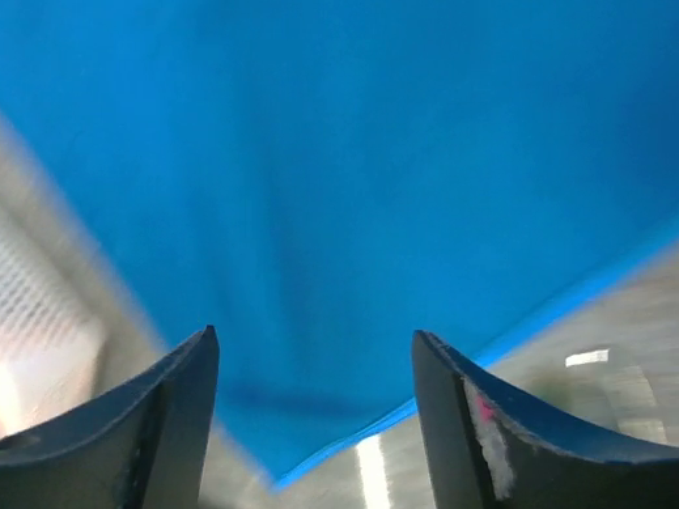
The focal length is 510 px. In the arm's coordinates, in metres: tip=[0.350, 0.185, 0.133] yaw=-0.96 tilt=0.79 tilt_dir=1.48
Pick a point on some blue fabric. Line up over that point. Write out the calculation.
Blue fabric: pixel (332, 155)
Where the gripper would land: (472, 235)
Error right in the image ≈ -0.080 m
Error up in the image ≈ 0.029 m
Image right, in the arm's axes = (cos(yaw), sin(yaw)) = (cos(-0.96), sin(-0.96)) = (0.574, -0.819)
Image up, in the arm's axes = (-sin(yaw), cos(yaw)) = (0.819, 0.574)
Move = error right * image right + error up * image up = -0.080 * (0.574, -0.819) + 0.029 * (0.819, 0.574) = (-0.022, 0.082) m
New position = tip + move = (0.350, 0.185) + (-0.022, 0.082) = (0.328, 0.267) m
Length of the move = sqrt((-0.022)^2 + 0.082^2) = 0.085 m
Lined up before moving (within 0.02 m)? 0.085 >= 0.02, so no
